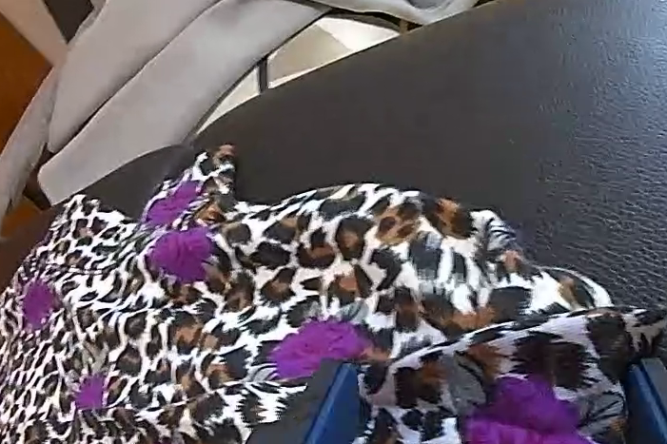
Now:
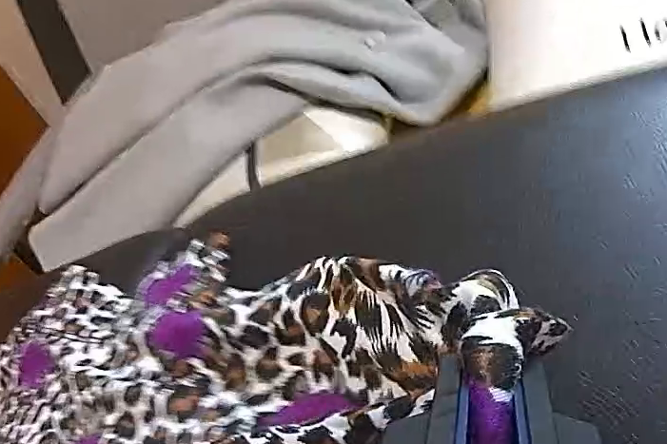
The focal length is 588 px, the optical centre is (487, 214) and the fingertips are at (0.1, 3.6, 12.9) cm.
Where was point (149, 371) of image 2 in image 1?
[152, 298]
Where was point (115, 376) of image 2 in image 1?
[118, 307]
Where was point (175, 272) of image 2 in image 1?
[177, 189]
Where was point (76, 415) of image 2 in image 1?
[80, 355]
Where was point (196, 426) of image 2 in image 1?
[197, 356]
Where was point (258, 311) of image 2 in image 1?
[276, 226]
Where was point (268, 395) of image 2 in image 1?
[274, 320]
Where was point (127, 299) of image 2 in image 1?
[130, 224]
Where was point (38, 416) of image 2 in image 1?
[42, 359]
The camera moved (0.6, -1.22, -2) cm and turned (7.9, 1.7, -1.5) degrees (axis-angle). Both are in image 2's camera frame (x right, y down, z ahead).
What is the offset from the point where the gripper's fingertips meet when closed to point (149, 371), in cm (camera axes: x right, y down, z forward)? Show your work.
In image 1: (152, 298)
Lens distortion: too large to triangulate
Depth ≈ 20.9 cm
Right of the camera ≈ -14.0 cm
Down from the camera ≈ 6.5 cm
From the fingertips = (right, down, depth) - fingertips = (-14.0, 6.5, 20.9) - (0.1, 3.6, 12.9) = (-14.1, 2.9, 8.0) cm
Between the fingers? no
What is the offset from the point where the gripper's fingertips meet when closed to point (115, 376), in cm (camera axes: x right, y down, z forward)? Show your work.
In image 1: (118, 307)
Lens distortion: too large to triangulate
Depth ≈ 21.5 cm
Right of the camera ≈ -16.4 cm
Down from the camera ≈ 7.2 cm
From the fingertips = (right, down, depth) - fingertips = (-16.4, 7.2, 21.5) - (0.1, 3.6, 12.9) = (-16.5, 3.6, 8.6) cm
Between the fingers? no
